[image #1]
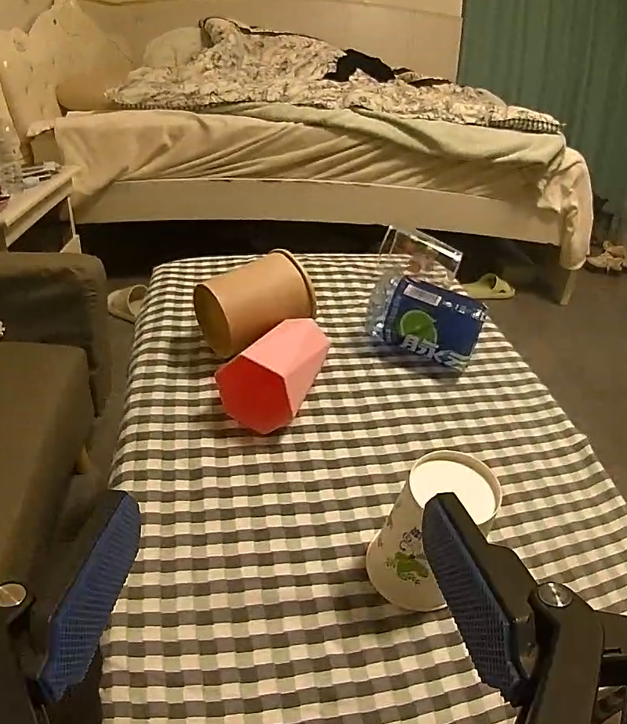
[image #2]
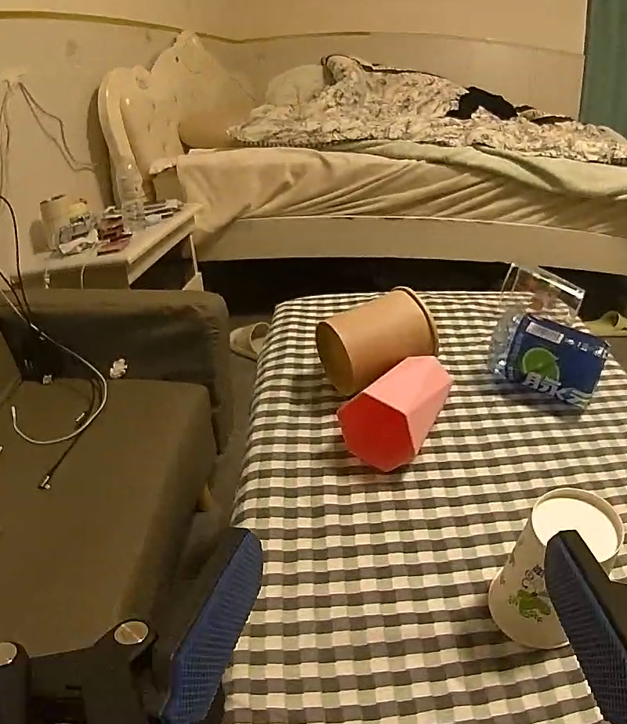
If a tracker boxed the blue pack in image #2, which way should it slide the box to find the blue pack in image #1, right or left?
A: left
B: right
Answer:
A: left
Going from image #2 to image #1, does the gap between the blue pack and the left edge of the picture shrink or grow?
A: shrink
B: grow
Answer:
A: shrink
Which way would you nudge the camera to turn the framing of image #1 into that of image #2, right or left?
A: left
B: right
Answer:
A: left
